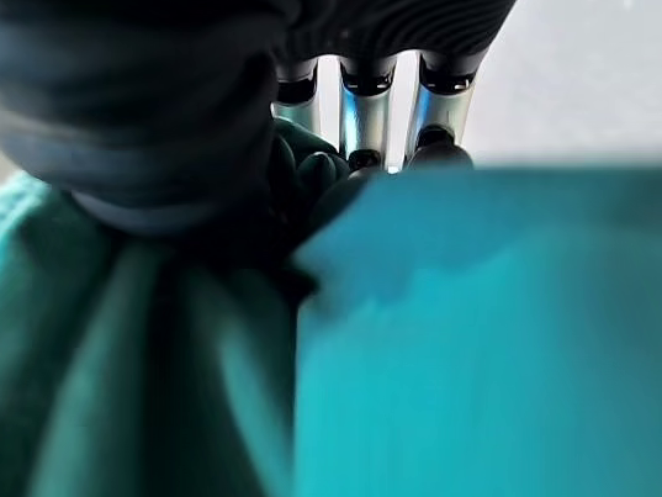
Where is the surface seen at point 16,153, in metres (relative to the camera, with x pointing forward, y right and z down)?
(0.064, -0.051, -0.015)

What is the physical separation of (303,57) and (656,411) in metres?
0.088

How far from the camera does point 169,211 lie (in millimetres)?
70

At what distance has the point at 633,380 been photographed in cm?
6.2

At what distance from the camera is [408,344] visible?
0.229 ft

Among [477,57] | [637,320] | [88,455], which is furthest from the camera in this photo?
[477,57]

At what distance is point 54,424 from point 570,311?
85 millimetres

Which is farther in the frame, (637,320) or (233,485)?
(637,320)

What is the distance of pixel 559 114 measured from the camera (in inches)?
18.39

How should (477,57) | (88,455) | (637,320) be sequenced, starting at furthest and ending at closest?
(477,57) > (637,320) > (88,455)

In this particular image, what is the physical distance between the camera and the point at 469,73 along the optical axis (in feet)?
0.341

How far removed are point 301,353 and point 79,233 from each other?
0.144ft

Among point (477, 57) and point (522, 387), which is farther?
point (477, 57)

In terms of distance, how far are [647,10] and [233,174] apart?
21.08 inches

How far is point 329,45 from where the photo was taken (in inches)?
3.21

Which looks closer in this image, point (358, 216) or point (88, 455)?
point (88, 455)

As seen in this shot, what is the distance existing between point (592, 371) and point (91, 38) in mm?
82

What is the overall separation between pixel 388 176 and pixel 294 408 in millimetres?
53

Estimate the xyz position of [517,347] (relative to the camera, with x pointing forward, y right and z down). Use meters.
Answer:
(0.068, 0.033, 0.017)

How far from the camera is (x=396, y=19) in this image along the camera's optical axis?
0.071 metres

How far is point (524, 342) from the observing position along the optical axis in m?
0.069

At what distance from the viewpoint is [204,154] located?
0.064m

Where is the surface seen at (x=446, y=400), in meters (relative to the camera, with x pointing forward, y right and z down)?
(0.061, 0.018, 0.024)
